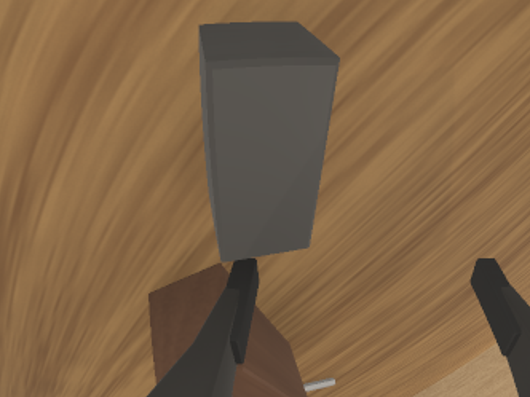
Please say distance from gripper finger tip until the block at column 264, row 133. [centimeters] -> 6.5 centimeters
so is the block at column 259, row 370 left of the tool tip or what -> Yes
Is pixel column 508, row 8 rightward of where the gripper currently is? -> Yes
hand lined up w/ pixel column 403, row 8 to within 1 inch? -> No
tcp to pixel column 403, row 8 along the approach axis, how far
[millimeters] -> 20 millimeters
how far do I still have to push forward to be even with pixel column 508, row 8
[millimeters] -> 34 millimeters
